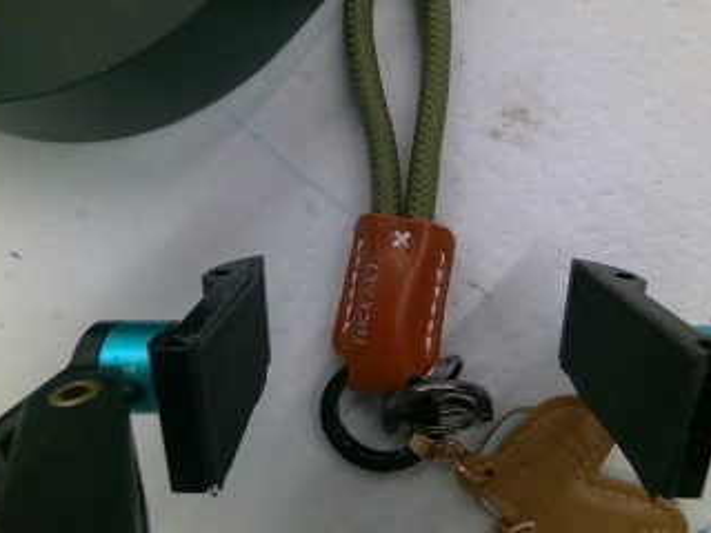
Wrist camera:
How far from the camera would you say pixel (x=418, y=485) is (centimetres)? Just the number.
11.2
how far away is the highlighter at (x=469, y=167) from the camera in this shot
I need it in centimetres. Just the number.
Not in view
Point to the dark metal clasp.
(x=441, y=403)
Need depth of the brown stitched leather collar from the camera. I need it in centimetres. Just the number.
10.3
please estimate depth for pixel (x=201, y=225)
I need it in centimetres. Just the number.
12.1
At which pixel can you see a tan leather key fob, and how far away, in centimetres?
(x=554, y=467), 10.4 cm
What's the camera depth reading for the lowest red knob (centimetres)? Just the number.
Not visible
